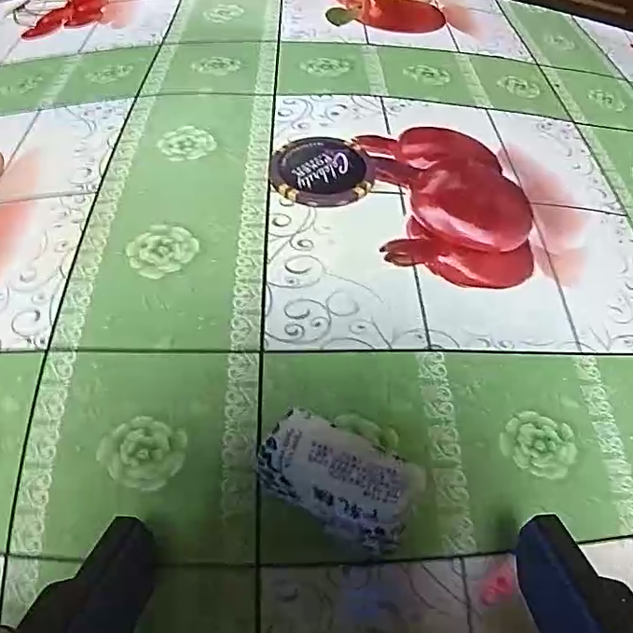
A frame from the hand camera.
**Question:** distance from camera to the small white-and-blue snack packet, in cm? Round it. Don't guess: give "None" if it isn't shown.
**Answer:** 11 centimetres.

